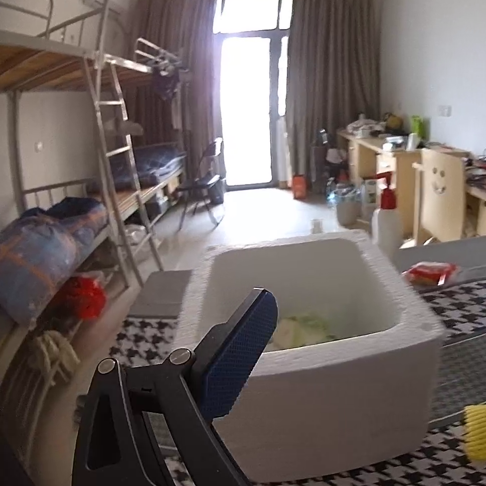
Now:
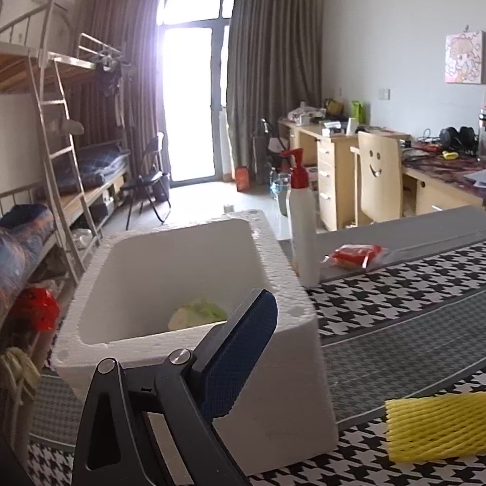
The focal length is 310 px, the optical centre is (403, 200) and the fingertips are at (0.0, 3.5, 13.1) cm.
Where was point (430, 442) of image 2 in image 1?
out of view
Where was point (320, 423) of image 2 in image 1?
[418, 425]
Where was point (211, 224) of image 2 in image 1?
[316, 242]
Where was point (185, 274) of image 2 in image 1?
[284, 286]
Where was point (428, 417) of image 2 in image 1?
out of view
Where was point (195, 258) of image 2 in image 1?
[296, 270]
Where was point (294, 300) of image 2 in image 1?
[422, 316]
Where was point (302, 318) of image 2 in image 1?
[432, 332]
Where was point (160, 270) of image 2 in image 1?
[259, 280]
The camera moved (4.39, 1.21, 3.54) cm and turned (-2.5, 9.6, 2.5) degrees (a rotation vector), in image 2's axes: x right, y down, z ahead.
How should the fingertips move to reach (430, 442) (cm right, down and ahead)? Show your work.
In image 1: out of view, so can't triangulate
Depth ≈ 20.1 cm
Right of the camera ≈ 2.3 cm
Down from the camera ≈ 20.3 cm
Offset = (right, down, depth) - fingertips = (2.3, 20.3, 20.1) - (0.0, 3.5, 13.1) = (2.3, 16.8, 7.0) cm
Between the fingers? no
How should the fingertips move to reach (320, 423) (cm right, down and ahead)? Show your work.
In image 1: (418, 425)
Lens distortion: too large to triangulate
Depth ≈ 17.3 cm
Right of the camera ≈ -6.0 cm
Down from the camera ≈ 15.9 cm
Offset = (right, down, depth) - fingertips = (-6.0, 15.9, 17.3) - (0.0, 3.5, 13.1) = (-6.0, 12.4, 4.2) cm
Between the fingers? no
